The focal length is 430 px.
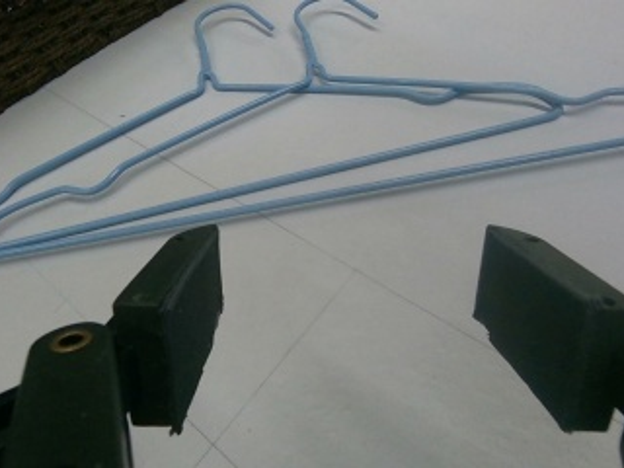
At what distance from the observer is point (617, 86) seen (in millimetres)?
247

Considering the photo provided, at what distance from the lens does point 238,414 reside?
16.3 centimetres

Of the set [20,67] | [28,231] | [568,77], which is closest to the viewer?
[28,231]

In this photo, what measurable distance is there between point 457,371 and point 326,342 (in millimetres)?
52

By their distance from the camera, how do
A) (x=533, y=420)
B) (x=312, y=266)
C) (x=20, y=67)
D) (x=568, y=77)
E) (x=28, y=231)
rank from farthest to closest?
(x=20, y=67), (x=568, y=77), (x=28, y=231), (x=312, y=266), (x=533, y=420)

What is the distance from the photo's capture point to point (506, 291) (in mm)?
91

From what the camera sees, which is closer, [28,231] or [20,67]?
[28,231]

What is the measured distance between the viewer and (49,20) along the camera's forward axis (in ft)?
0.99

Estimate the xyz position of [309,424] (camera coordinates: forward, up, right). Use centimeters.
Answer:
(15.8, -7.1, -0.1)

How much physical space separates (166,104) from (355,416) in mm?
228

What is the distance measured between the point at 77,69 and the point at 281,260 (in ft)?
0.82

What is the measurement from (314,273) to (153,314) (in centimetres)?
13.1

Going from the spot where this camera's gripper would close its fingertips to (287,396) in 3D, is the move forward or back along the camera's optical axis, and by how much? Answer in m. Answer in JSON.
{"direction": "forward", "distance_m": 0.053}

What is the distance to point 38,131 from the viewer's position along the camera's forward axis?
28.5cm

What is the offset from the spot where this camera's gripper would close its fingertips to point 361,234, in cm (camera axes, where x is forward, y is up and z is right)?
(9.4, 0.6, 1.5)

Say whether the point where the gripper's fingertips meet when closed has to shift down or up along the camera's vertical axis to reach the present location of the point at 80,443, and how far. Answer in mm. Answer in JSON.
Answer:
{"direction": "down", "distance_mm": 17}

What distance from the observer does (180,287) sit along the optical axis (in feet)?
0.25

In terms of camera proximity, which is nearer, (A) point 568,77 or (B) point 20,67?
(A) point 568,77

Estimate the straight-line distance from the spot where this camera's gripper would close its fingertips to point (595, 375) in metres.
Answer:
0.06

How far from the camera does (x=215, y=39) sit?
12.94 inches

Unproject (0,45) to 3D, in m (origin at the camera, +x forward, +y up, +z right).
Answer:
(0.287, 0.129, -0.213)

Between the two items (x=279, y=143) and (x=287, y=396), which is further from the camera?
(x=279, y=143)

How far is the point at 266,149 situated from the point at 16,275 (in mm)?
147

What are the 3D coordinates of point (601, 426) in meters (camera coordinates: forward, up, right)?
(0.072, -0.033, 0.050)

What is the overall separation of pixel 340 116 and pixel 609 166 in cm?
14.6

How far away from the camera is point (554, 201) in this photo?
0.670 ft

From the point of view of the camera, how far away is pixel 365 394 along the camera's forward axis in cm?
16.2
